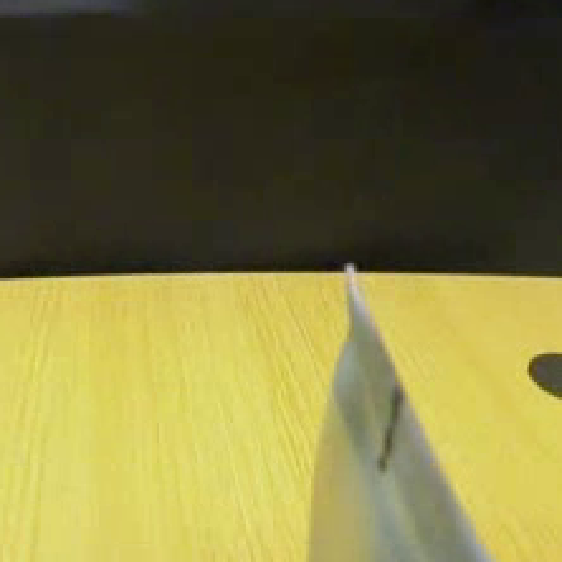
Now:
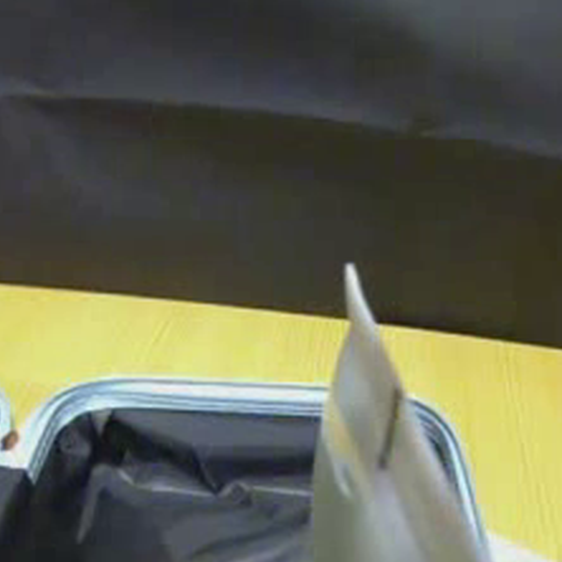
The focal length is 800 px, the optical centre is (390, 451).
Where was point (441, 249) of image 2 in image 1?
out of view
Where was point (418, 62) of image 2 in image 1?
out of view
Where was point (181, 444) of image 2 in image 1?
out of view
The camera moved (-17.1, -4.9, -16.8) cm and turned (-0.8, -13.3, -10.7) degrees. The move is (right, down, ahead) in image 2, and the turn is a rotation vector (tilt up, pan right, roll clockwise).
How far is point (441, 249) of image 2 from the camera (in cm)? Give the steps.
In image 1: out of view, so can't triangulate
Depth ≈ 58.0 cm
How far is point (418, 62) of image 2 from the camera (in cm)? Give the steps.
In image 1: out of view, so can't triangulate
Depth ≈ 47.2 cm
